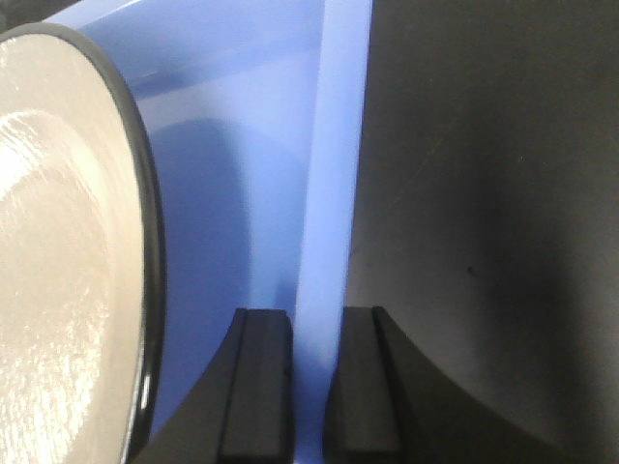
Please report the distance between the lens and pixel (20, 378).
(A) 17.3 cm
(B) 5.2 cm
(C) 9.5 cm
A
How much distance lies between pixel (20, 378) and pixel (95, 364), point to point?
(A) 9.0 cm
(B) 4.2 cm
B
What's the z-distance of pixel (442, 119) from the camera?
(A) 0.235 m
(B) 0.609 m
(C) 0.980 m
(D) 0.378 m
D
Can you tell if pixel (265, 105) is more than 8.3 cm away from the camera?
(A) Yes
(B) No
A
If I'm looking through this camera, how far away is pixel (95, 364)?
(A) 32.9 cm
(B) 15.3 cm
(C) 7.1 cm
B
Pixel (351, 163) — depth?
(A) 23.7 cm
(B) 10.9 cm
B
